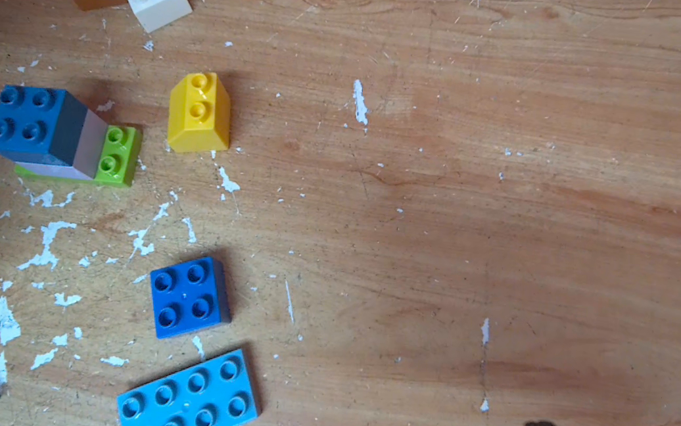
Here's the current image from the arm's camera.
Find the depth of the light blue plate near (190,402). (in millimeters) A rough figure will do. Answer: 221
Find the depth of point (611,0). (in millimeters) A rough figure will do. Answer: 280
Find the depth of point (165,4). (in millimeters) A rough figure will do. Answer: 271
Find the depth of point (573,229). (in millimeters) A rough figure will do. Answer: 245
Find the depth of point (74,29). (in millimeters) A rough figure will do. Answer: 287
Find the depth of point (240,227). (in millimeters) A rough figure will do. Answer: 252
